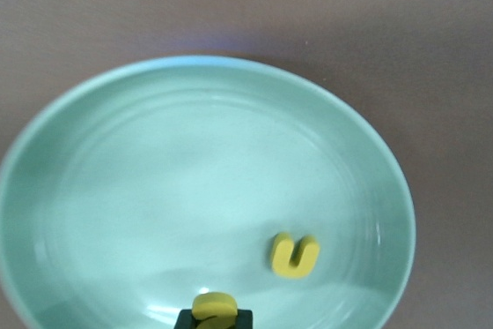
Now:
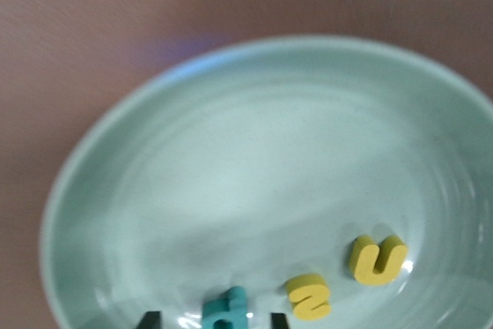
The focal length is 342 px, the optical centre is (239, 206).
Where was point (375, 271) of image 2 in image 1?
[290, 265]
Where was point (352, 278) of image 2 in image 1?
[271, 269]
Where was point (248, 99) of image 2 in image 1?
[186, 101]
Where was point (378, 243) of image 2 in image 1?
[296, 241]
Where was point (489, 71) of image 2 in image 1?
[391, 104]
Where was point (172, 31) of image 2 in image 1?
[127, 36]
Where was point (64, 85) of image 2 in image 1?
[31, 69]
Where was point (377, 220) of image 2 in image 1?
[295, 220]
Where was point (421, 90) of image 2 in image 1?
[325, 112]
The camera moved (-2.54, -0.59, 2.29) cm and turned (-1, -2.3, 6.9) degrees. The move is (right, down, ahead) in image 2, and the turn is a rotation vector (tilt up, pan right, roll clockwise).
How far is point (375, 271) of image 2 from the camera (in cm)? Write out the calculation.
Same point in image 1: (290, 265)
Lens distortion: small
Corrected for the turn = (290, 265) rotated by (1, 2.3, -6.9) degrees = (310, 252)
Parallax in x = 310 − 375 = -65 px
Pixels from centre = 310 − 239 = 71 px
Depth = (focal length × move right − pixels from centre × move ahead) ÷ parallax = (342 × (-2.54) − 71 × 2.29) ÷ (-65) = (-868.68 − 162.59) ÷ (-65) = -1031.27 ÷ (-65) = 15.9 cm
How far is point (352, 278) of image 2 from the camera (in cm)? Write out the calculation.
Same point in image 1: (271, 269)
Lens distortion: small
Corrected for the turn = (271, 269) rotated by (1, 2.3, -6.9) degrees = (292, 258)
Parallax in x = 292 − 352 = -60 px
Pixels from centre = 292 − 239 = 53 px
Depth = (focal length × move right − pixels from centre × move ahead) ÷ parallax = (342 × (-2.54) − 53 × 2.29) ÷ (-60) = (-868.68 − 121.37) ÷ (-60) = -990.05 ÷ (-60) = 16.5 cm
